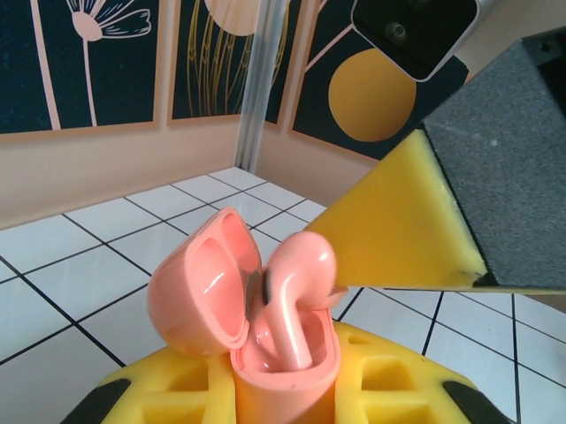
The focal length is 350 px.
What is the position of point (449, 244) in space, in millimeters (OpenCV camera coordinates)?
(34, 6, 70)

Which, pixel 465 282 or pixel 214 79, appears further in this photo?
pixel 214 79

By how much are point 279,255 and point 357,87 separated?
0.692 m

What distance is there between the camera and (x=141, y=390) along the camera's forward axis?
0.198 ft

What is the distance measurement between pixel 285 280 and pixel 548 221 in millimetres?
54

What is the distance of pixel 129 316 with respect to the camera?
361mm

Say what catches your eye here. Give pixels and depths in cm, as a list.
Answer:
- open lid [202, 287]: 6.2 cm
- glossy coral-pink plastic charging case [283, 393]: 5.8 cm
- white tiled tabletop [80, 291]: 37.6 cm

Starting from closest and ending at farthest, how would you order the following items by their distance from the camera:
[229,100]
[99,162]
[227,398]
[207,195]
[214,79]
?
[227,398]
[99,162]
[207,195]
[214,79]
[229,100]

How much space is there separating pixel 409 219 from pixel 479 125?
0.025 meters

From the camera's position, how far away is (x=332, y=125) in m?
0.746

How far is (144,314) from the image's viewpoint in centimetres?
36.8

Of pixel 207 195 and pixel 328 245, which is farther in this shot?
pixel 207 195

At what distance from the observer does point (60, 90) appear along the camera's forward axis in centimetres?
46.3

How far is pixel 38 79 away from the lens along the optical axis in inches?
17.16

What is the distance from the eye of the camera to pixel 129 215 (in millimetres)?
532

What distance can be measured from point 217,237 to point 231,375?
1.29 inches

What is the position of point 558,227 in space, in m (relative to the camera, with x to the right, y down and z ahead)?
(0.055, 0.003, 0.069)

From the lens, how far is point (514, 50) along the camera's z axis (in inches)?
3.05
